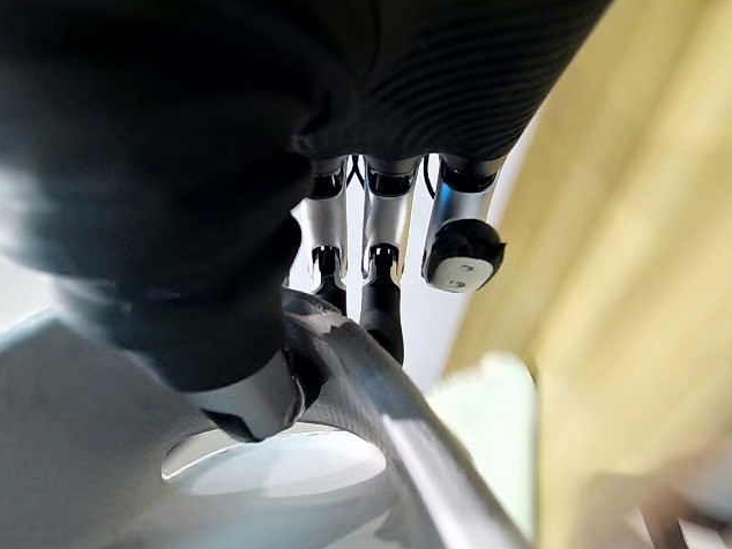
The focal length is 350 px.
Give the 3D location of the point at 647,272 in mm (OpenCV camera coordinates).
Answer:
(222, -1, 282)

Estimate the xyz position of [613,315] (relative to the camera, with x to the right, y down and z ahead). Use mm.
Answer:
(215, 36, 309)

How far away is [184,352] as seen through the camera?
0.059 meters

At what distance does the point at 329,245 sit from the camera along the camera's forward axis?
0.135 metres

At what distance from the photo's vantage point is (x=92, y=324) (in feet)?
0.170

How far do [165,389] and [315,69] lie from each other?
7.4 centimetres

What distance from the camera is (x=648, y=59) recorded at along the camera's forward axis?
222 millimetres

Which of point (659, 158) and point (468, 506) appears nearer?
point (468, 506)

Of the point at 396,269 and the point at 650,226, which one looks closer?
the point at 396,269

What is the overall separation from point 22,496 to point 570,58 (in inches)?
5.45

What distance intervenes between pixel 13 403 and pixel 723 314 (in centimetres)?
40.1

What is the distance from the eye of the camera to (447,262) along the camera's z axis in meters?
0.125

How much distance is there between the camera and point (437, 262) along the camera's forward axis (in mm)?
127

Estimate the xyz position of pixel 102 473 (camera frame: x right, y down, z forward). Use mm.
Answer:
(-67, 51, 84)

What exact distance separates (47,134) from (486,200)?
0.111 m

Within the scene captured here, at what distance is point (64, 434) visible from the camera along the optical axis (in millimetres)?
70

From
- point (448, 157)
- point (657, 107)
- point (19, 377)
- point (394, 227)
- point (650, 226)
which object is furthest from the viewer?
point (650, 226)

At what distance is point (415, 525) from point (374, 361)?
0.038m

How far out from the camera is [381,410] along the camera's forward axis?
0.085 metres

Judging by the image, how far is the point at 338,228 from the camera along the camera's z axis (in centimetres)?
13.5

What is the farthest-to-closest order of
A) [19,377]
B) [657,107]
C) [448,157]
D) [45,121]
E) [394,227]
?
[657,107], [394,227], [448,157], [19,377], [45,121]

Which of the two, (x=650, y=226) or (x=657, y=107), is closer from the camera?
(x=657, y=107)

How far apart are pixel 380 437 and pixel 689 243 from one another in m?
0.298
